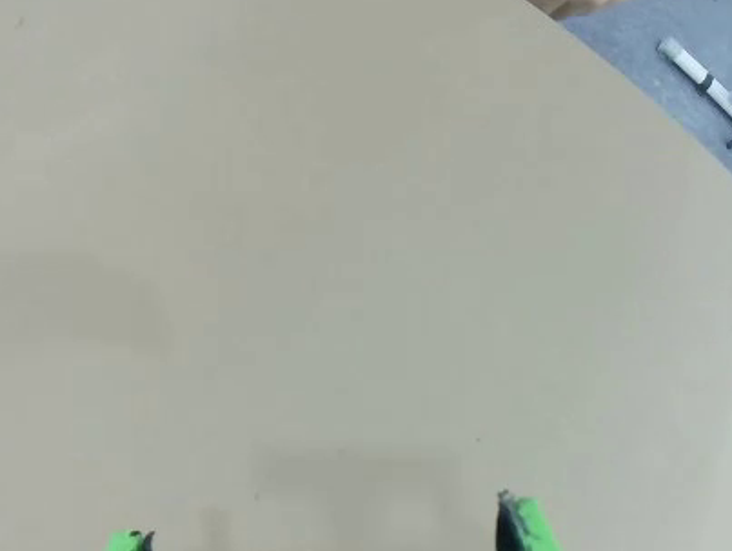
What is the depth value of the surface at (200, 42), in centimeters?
Maybe 29.4 cm.
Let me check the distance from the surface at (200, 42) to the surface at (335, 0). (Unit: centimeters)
Just about 7.3 cm.
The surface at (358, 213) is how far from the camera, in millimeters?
The camera is 291 mm from the surface at (358, 213).
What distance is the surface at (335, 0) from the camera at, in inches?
Roughly 12.4 in.
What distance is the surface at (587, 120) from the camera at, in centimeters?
Roughly 33.5 cm from the viewpoint.
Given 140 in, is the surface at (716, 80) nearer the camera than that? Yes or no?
yes
